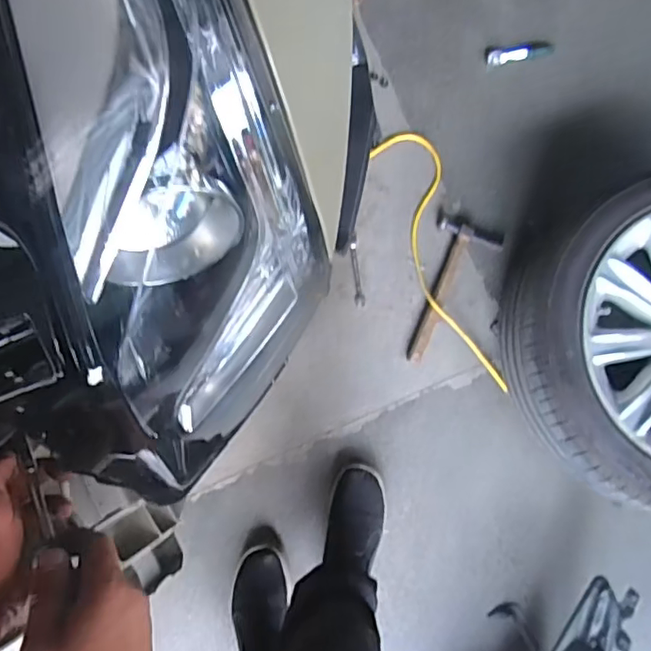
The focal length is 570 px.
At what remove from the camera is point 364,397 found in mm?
1162

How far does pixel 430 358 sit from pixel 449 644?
55.7 centimetres

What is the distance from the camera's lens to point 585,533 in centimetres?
116.5

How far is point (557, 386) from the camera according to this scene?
971 mm

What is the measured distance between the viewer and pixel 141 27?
0.262 meters

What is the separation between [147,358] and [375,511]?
824 mm

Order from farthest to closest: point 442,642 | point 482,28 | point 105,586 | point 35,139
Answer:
1. point 482,28
2. point 442,642
3. point 105,586
4. point 35,139

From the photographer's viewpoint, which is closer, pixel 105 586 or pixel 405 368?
pixel 105 586

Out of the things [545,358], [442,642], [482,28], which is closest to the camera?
[545,358]

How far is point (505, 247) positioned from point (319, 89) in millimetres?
876

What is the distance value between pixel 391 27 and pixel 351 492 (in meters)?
1.003

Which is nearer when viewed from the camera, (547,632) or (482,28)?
(547,632)

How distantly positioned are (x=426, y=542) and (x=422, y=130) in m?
0.862

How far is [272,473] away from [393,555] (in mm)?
287

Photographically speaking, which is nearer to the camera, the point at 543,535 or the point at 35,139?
the point at 35,139

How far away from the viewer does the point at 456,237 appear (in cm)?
119.6

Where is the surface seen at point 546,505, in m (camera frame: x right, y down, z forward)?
(0.451, 0.366, 1.170)

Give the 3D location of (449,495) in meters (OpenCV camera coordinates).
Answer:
(0.250, 0.345, 1.160)

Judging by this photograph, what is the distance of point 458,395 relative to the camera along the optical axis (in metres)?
1.175

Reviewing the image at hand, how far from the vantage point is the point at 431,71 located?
4.173 ft

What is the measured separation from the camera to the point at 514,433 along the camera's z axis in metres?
1.173

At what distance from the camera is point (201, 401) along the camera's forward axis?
1.391ft

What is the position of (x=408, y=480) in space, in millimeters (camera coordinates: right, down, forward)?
(168, 312, 1155)
